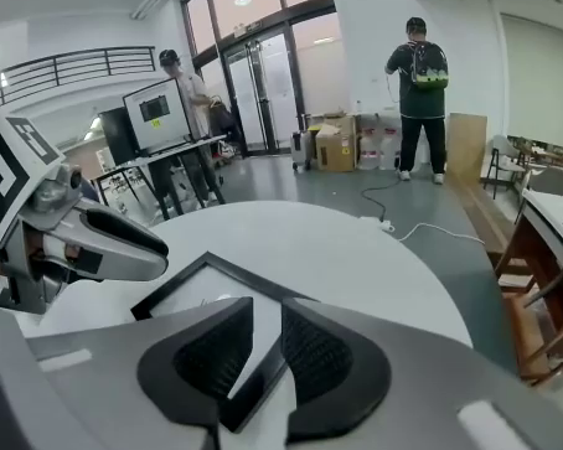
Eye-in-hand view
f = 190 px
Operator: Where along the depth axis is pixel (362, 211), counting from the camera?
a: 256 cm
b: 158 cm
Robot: b: 158 cm
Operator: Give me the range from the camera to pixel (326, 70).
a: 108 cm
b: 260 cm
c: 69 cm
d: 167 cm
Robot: b: 260 cm
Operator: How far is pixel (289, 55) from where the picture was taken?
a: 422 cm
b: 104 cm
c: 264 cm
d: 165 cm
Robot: c: 264 cm
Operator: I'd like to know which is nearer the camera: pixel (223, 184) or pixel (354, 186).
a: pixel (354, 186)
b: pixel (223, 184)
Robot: a: pixel (354, 186)
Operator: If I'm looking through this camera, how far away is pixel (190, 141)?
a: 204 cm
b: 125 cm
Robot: b: 125 cm
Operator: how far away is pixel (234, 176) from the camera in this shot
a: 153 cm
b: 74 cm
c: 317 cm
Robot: c: 317 cm
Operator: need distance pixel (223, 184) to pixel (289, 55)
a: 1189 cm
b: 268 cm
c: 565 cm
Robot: b: 268 cm
